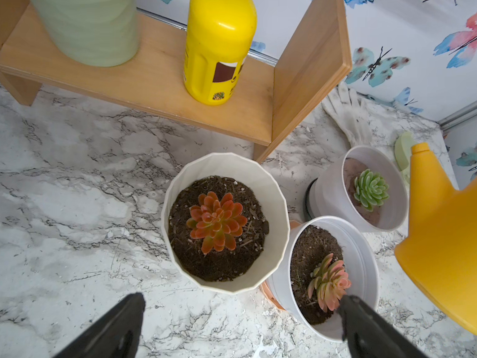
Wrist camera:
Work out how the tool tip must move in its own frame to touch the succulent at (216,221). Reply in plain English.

It's 2.6 cm left, 4.4 cm down and 12.2 cm forward in the gripper's frame.

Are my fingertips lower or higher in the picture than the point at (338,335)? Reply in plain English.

In the picture, the fingertips appear higher than the point at (338,335).

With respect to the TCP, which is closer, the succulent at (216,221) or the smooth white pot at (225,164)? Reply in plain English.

The succulent is closer.

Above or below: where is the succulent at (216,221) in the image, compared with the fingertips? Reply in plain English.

In the image, the succulent at (216,221) is above the fingertips.

